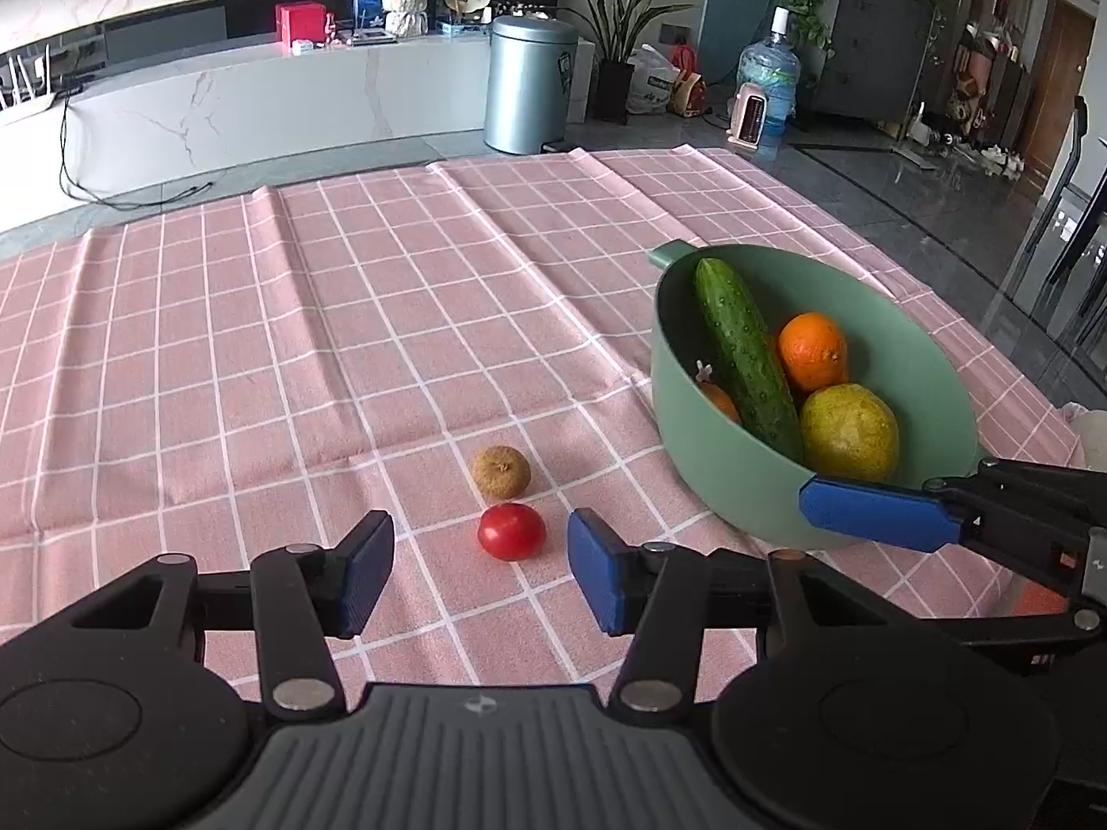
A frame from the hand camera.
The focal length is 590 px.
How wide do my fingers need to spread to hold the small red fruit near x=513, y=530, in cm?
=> about 3.0 centimeters
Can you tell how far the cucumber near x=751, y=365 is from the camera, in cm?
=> about 28.4 centimeters
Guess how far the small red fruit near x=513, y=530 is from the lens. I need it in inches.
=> about 9.8 inches
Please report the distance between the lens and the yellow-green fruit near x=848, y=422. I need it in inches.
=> about 10.2 inches
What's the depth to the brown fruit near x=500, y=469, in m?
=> about 0.272 meters
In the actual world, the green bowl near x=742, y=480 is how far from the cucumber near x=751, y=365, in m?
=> about 0.080 meters
